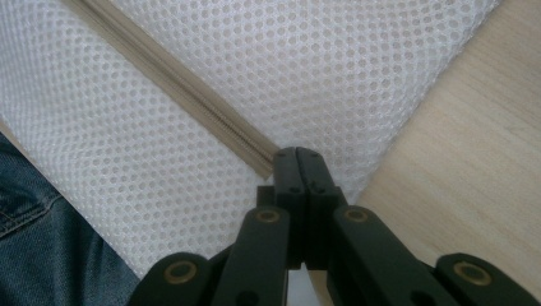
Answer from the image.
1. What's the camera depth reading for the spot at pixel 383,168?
Around 10.5 centimeters
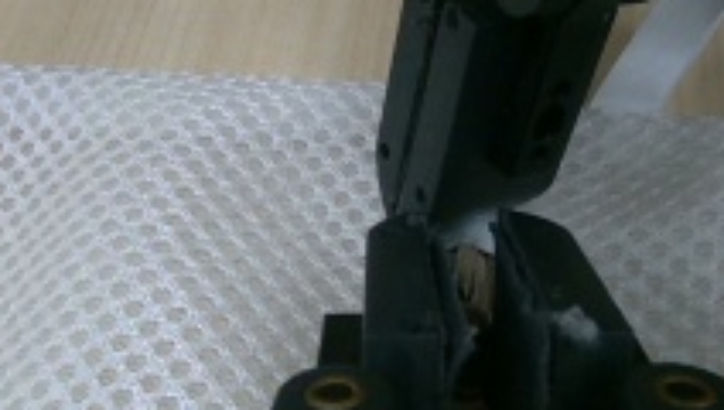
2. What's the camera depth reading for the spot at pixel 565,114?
Around 10.1 centimeters
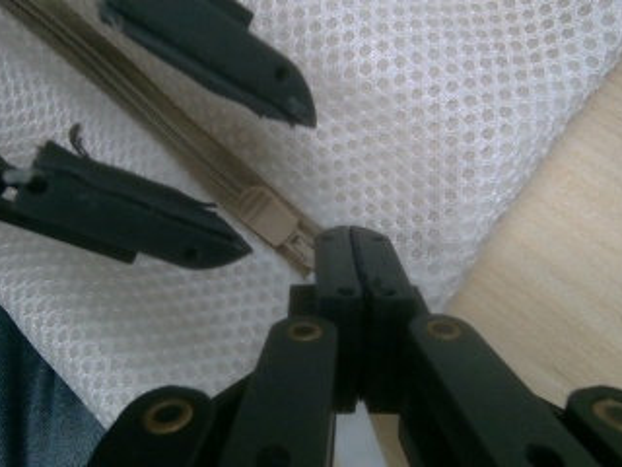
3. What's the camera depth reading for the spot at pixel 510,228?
Around 10.6 centimeters
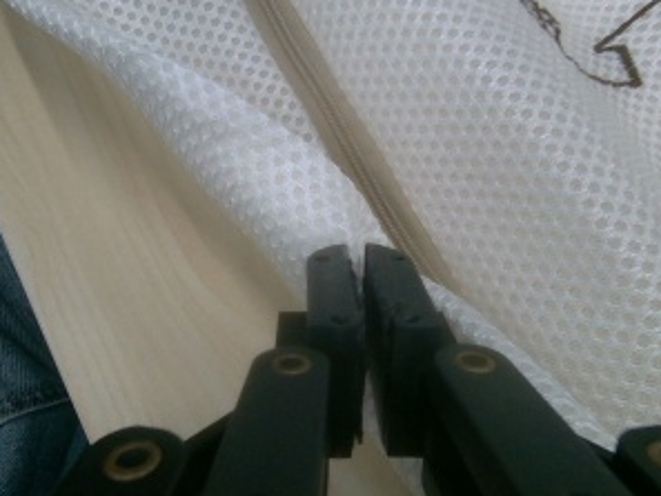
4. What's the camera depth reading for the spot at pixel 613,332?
Around 10.1 centimeters
